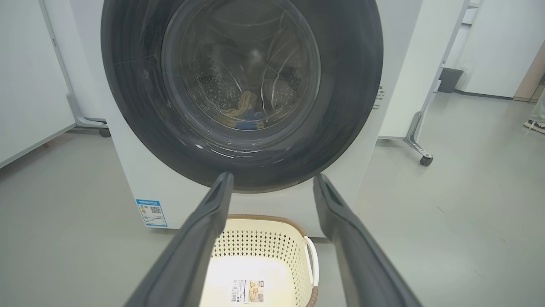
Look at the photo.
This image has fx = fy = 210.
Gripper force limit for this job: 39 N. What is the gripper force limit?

The gripper force limit is 39 N.

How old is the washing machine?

Can't tell from the photo.

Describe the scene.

A white front-loading machine with a large dark round door frame stands on a pale grey floor, with some cloth-like items inside its drum. A cream-coloured plastic basket sits in front of it, between two dark gripper fingers. White panels on wheeled stands are visible on either side.

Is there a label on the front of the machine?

Yes, there is a blue and white label near its lower left corner.

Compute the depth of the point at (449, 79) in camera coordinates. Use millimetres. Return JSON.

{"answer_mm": 2729}

